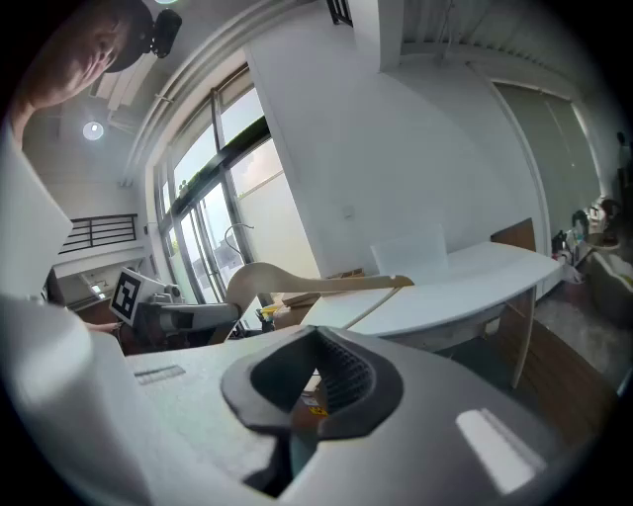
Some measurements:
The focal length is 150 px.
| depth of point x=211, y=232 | 201.8 centimetres |
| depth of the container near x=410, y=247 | 64.7 centimetres |
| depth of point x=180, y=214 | 220.1 centimetres |
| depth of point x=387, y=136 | 93.7 centimetres |
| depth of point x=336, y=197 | 112.3 centimetres |
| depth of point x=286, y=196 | 157.7 centimetres |
